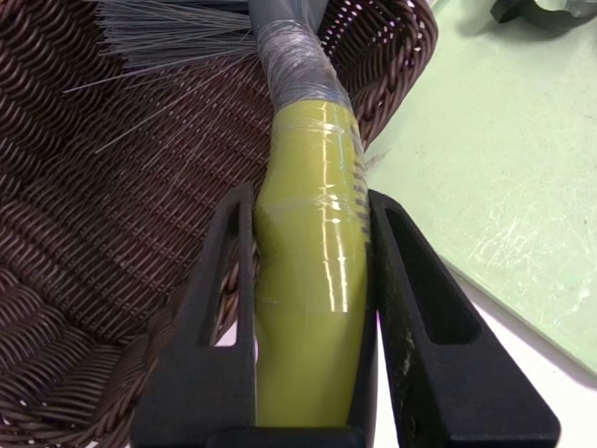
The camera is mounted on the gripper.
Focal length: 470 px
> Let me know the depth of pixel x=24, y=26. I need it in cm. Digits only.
24.2
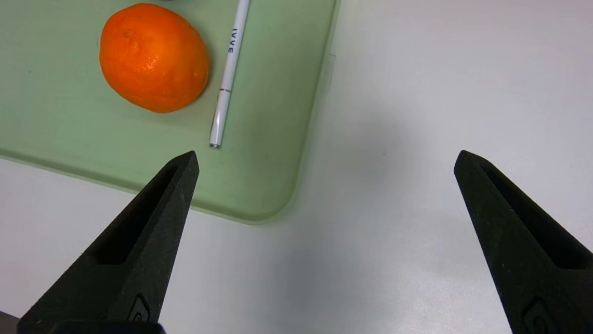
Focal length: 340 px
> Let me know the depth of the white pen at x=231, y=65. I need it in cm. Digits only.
27.4
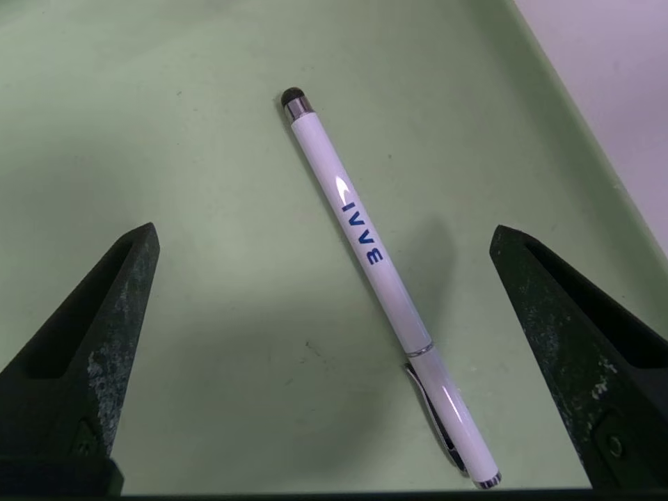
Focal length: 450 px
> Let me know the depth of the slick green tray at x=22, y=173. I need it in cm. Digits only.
13.8
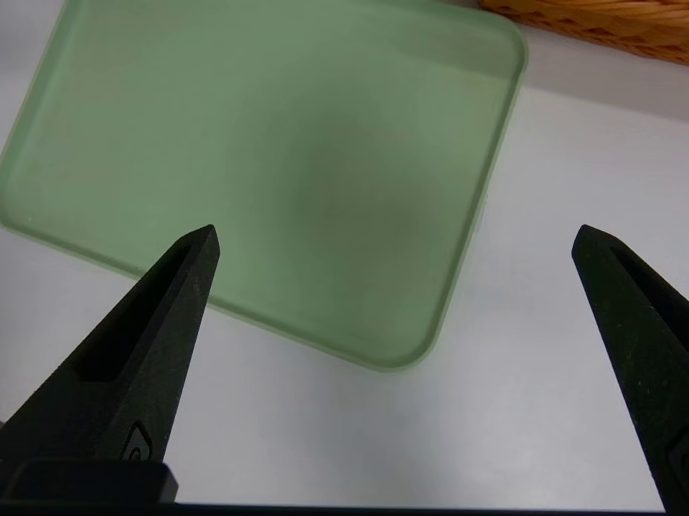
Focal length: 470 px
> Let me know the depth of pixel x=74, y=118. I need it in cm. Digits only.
39.4
